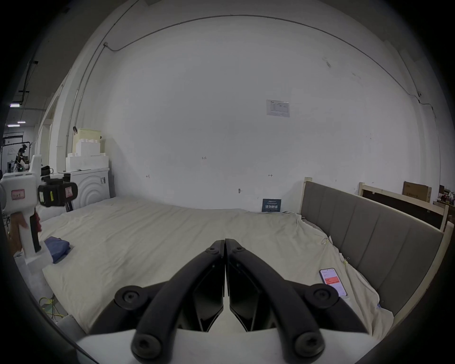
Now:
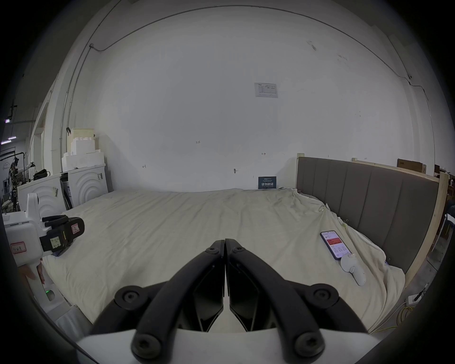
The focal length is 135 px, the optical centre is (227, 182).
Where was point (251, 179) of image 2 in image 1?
[255, 201]
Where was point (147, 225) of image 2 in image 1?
[145, 245]
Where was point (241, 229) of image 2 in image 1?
hidden
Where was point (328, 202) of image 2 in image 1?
[332, 235]
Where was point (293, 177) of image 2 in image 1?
[299, 201]
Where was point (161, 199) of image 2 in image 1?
[162, 214]
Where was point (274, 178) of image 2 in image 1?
[279, 200]
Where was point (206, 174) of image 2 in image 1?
[210, 191]
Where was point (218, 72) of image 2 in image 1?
[229, 86]
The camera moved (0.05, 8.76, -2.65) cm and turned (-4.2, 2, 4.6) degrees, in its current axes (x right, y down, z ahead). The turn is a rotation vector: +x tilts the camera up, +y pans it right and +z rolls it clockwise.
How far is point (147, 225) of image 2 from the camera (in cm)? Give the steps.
Same point in image 1: (145, 245)
Lens distortion: too large to triangulate
Depth by eye: about 58.5 cm
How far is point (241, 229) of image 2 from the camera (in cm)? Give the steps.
Same point in image 1: hidden, so can't triangulate
Depth by eye: about 58.0 cm
